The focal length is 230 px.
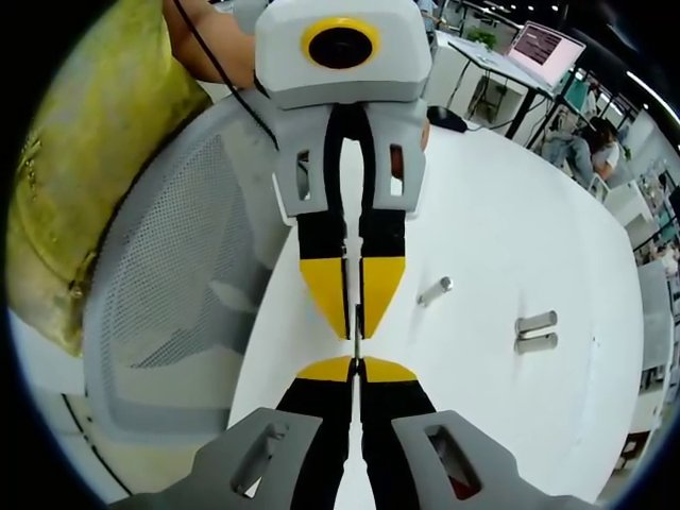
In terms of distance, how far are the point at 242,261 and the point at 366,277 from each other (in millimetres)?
212

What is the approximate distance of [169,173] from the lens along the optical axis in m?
0.151

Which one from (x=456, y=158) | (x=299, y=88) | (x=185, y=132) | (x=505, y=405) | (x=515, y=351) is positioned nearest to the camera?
(x=299, y=88)

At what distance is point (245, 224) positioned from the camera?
10.19 inches

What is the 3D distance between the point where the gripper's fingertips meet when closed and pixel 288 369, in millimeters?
120

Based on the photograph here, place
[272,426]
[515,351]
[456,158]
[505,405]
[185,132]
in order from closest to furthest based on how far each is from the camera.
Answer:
[272,426] < [185,132] < [505,405] < [515,351] < [456,158]

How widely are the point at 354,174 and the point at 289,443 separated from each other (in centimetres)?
32.9

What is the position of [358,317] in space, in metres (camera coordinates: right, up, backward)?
(0.004, -0.029, -0.113)

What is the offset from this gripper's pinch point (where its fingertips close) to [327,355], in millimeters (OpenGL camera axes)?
(-27, -37, -93)

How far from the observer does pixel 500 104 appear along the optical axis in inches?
55.32

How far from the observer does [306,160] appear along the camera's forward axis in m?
0.108

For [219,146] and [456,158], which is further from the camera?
[456,158]

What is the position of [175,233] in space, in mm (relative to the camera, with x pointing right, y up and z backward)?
(-168, 26, -169)

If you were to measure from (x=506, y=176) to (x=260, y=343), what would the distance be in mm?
500

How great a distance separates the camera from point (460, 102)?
1.353 metres

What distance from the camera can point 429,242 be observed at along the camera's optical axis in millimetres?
278

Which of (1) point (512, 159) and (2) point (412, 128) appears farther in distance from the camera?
(1) point (512, 159)

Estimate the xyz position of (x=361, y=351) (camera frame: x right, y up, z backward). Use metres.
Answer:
(0.012, -0.095, -0.222)

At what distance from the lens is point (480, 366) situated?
214 mm

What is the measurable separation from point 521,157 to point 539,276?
12.75 inches

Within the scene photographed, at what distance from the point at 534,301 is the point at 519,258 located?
0.232 ft

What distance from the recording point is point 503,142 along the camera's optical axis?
1.330ft

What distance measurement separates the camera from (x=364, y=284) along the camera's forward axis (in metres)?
0.107

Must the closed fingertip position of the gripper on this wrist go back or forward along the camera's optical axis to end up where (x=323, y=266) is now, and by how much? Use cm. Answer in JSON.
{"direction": "back", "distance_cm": 1.8}

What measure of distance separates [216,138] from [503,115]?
91.43 inches

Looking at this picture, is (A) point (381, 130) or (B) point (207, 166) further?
(B) point (207, 166)

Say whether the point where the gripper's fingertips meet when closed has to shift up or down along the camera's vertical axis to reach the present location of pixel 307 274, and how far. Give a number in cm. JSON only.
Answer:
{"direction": "up", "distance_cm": 5.5}
